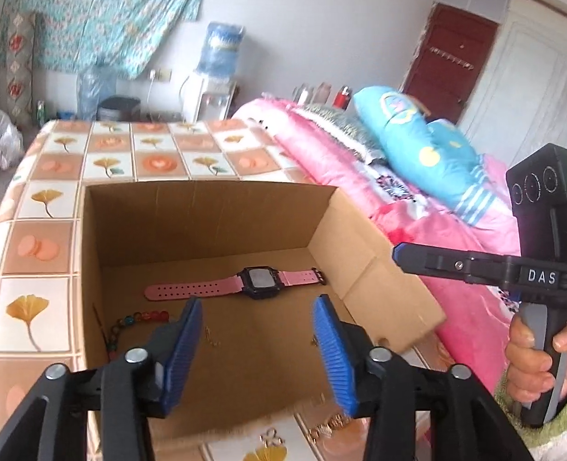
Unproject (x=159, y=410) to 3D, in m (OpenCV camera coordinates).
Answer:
(-0.033, 0.050, 0.061)

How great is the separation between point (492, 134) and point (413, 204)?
2.309 meters

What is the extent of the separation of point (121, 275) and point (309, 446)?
0.270m

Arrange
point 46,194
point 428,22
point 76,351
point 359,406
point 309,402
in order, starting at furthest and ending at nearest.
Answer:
1. point 428,22
2. point 46,194
3. point 309,402
4. point 76,351
5. point 359,406

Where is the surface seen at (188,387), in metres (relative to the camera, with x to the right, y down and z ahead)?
(-0.084, 0.144, 0.220)

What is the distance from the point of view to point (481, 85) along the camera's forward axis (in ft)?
6.527

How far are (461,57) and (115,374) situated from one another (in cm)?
331.5

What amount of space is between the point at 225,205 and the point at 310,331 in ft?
0.579

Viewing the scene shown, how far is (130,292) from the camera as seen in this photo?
0.269 m

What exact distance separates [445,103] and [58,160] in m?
3.112

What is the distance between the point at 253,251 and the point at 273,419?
0.220m

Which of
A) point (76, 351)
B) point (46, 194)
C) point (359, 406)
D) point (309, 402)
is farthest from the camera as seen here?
point (46, 194)

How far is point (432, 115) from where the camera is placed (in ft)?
8.242

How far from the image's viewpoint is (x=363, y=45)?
85.26 inches

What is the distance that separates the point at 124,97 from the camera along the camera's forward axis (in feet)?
4.644

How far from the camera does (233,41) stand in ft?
4.973

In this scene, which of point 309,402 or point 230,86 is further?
point 230,86

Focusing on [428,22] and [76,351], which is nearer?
[76,351]

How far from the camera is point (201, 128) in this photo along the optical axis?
0.666 metres

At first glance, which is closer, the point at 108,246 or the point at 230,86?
the point at 108,246

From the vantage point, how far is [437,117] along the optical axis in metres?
2.471

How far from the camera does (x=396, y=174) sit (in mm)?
795

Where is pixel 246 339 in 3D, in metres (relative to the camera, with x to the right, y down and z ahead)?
(-0.038, 0.116, 0.281)
